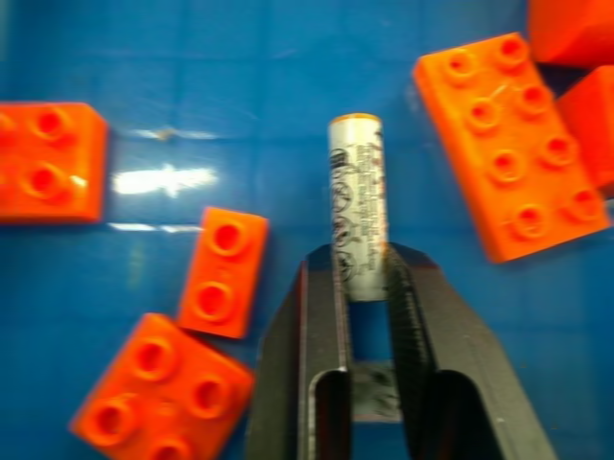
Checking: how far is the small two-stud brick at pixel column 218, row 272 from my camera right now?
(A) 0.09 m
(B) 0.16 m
(A) 0.09 m
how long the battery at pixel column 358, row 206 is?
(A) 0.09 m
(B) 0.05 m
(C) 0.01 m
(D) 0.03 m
(B) 0.05 m
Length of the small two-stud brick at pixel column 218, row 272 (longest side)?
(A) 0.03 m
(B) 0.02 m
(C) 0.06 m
(A) 0.03 m
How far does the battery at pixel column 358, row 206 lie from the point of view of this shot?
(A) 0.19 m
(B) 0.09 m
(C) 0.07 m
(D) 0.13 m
(B) 0.09 m
